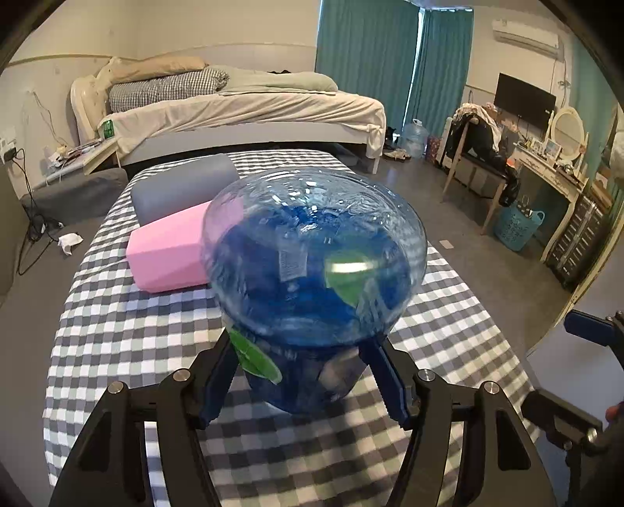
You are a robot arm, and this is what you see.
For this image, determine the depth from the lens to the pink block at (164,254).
14.4 centimetres

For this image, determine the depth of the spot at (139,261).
14.1 centimetres

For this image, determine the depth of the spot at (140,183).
17.3 centimetres

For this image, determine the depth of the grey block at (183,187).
18.3 centimetres

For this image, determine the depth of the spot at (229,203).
7.0 centimetres

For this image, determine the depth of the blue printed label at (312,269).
5.9 centimetres

